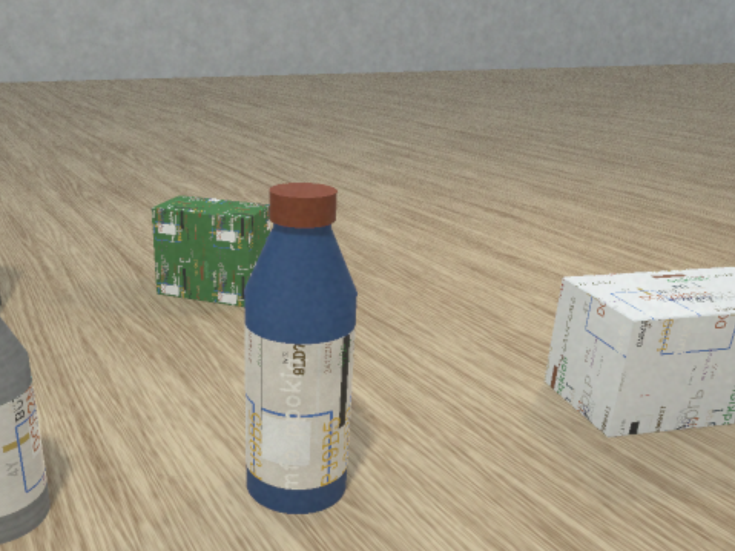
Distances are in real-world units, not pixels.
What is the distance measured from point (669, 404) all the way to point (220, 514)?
27.1 centimetres

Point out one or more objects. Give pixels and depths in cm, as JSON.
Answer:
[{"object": "box", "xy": [207, 247], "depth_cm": 58.1}]

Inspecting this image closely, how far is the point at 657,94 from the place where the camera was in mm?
2552

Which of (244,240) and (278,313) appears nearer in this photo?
(278,313)

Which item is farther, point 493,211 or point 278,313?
point 493,211

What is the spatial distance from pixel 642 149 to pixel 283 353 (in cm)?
129.1

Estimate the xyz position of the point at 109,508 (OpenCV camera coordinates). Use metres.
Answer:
(-0.127, 0.115, 0.334)

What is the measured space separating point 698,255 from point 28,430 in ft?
2.322

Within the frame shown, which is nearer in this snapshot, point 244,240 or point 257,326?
point 257,326

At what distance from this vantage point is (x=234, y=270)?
582 millimetres

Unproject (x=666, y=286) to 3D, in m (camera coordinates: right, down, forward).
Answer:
(0.182, 0.008, 0.465)

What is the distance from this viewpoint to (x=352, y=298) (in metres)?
0.323

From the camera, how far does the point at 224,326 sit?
55.2cm

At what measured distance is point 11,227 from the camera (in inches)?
30.49

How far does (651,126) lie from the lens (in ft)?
5.806

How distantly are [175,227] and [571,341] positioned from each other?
32.0 cm

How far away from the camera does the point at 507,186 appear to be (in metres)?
1.087

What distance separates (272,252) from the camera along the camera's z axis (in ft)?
1.026
